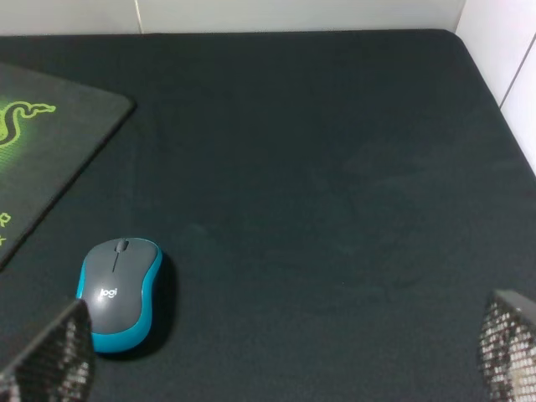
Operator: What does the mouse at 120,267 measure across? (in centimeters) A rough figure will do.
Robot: The mouse at 120,267: about 5 cm.
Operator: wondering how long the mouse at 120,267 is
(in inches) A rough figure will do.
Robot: My estimate is 3 in.
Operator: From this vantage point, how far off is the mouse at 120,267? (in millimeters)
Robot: I'd say 378 mm.
